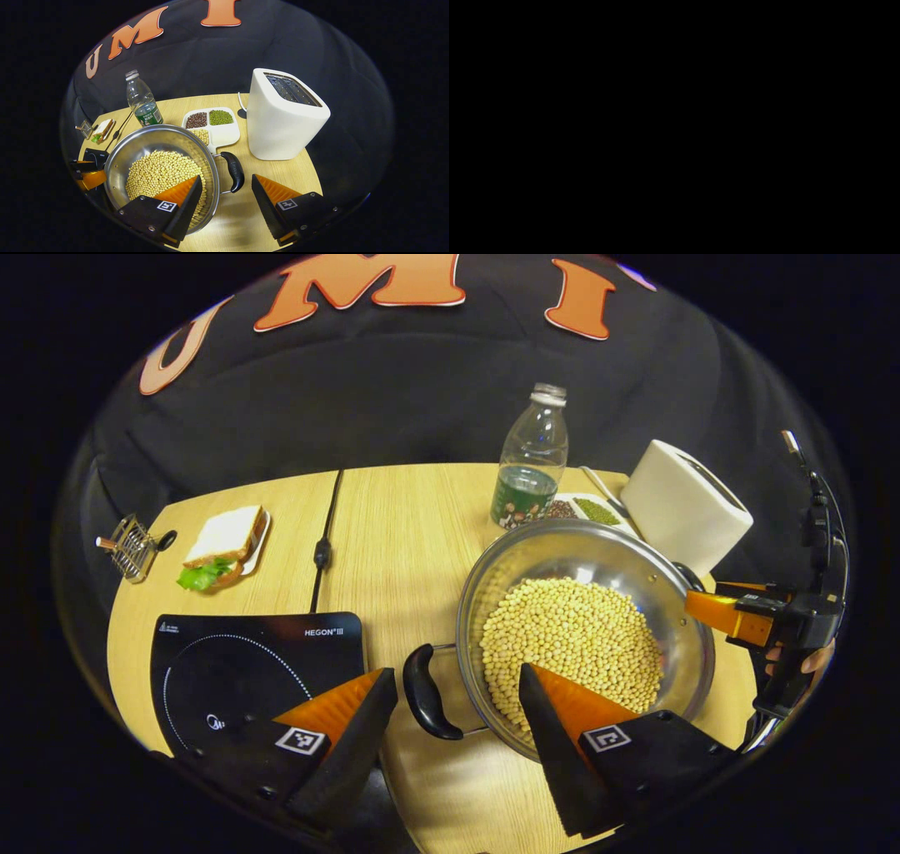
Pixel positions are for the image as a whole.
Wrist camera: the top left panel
Which has more distance from the camera: the point at (261, 61) or the point at (317, 122)?
point at (261, 61)
What's the distance between the point at (209, 75) and the point at (225, 171) in mm? Leave out the unit.
462
I'm wondering how far the point at (240, 79) is from the point at (257, 212). In mm, please. Leave out the unit.
566
Looking at this photo, what's the depth of the point at (225, 171) in mm? Leave out the unit.
245
How much is the distance from the point at (268, 76) to the point at (317, 122) in mm? Leave out the unit.
181
Say which is more distant from the camera: the point at (268, 76) or the point at (209, 75).
point at (209, 75)
I'd like the distance from the camera to the point at (257, 212). In mm, please. Leave out the unit.
172
What is the depth value of the point at (240, 79) in mm? Leave out the unit.
481
